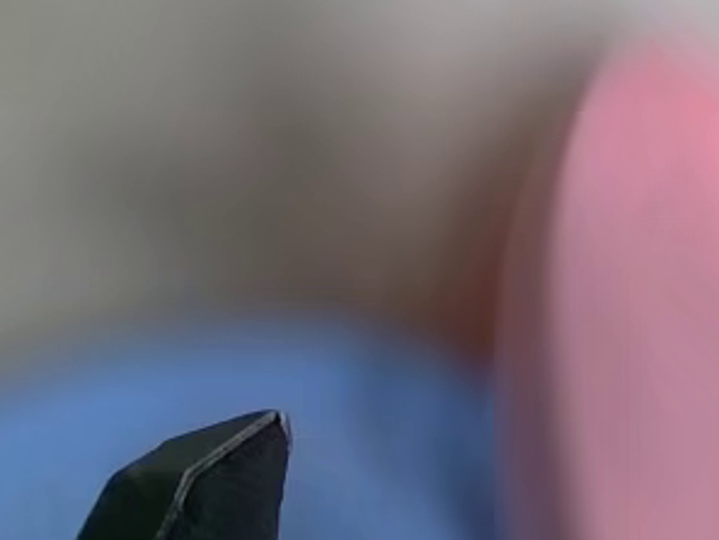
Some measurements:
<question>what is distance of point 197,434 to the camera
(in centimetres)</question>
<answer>Somewhere near 8.9 cm.</answer>
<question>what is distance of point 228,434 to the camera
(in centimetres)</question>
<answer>Somewhere near 8.9 cm.</answer>
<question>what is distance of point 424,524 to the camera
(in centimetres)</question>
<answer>Somewhere near 16.5 cm.</answer>
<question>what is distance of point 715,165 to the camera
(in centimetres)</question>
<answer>Somewhere near 23.0 cm.</answer>
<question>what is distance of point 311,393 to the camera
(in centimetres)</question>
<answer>Somewhere near 15.3 cm.</answer>
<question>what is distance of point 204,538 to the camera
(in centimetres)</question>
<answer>Somewhere near 7.5 cm.</answer>
